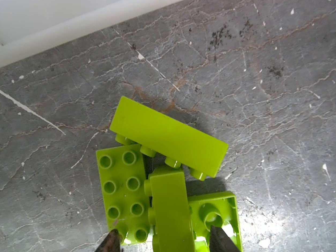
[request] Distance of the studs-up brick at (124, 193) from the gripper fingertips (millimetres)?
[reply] 43
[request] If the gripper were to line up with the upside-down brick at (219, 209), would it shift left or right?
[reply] right
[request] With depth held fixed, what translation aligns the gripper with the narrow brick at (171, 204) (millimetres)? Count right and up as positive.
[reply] (3, 12)
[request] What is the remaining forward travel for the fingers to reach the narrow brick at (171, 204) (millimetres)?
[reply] 14
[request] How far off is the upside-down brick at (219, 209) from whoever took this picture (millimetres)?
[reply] 120
